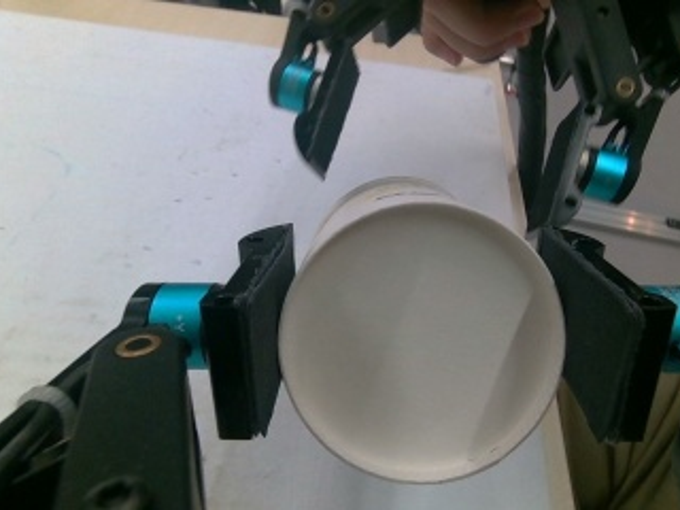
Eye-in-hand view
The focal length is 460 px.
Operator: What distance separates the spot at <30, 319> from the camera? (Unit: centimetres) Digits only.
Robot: 24.5
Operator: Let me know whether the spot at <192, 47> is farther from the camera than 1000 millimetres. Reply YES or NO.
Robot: NO
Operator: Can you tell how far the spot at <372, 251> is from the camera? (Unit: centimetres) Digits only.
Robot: 8.4
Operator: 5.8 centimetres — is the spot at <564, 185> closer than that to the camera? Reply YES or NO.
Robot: NO
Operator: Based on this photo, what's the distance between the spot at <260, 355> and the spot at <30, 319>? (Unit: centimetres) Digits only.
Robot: 21.6
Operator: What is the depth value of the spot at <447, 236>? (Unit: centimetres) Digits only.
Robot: 8.2
